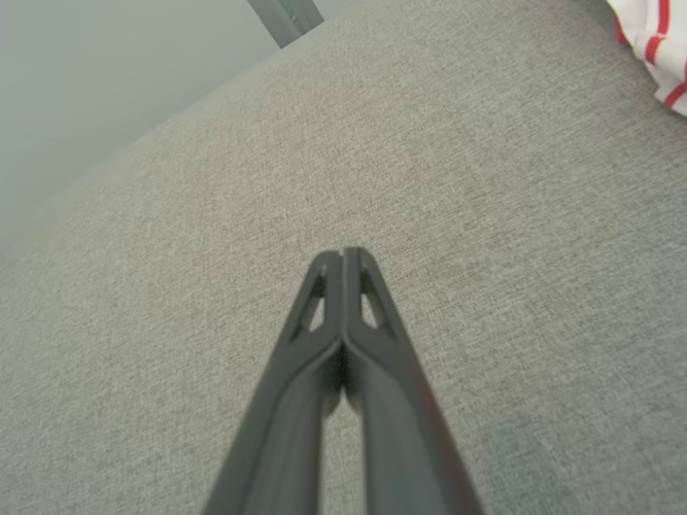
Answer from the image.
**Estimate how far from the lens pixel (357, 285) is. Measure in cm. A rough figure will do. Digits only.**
9

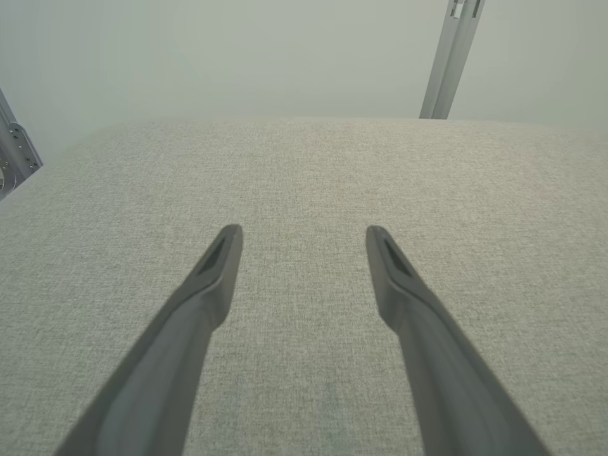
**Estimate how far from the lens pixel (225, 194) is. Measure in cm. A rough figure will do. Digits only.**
27

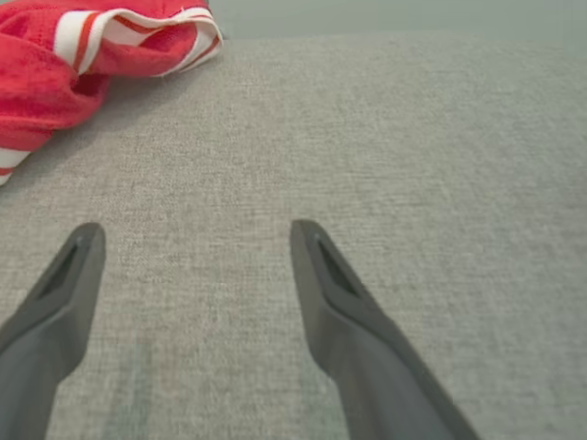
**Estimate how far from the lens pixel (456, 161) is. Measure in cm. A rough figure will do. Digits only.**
20

